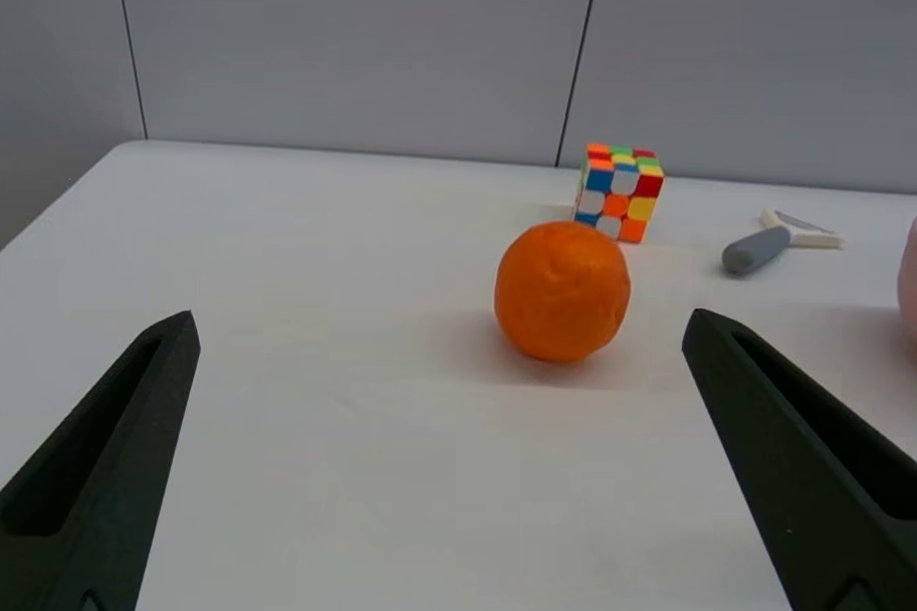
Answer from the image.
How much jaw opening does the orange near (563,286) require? 71 millimetres
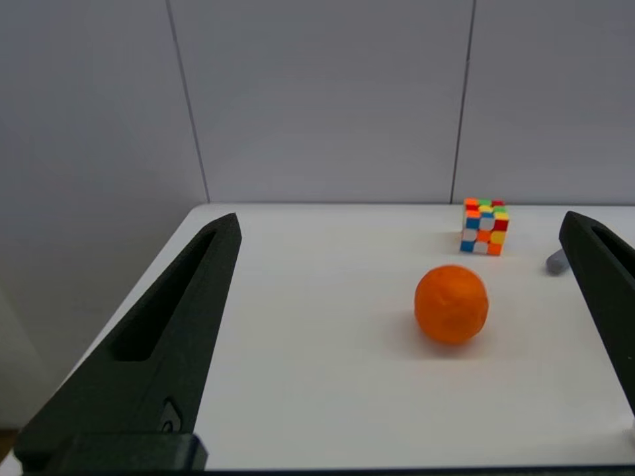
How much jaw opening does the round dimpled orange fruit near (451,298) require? 70 millimetres
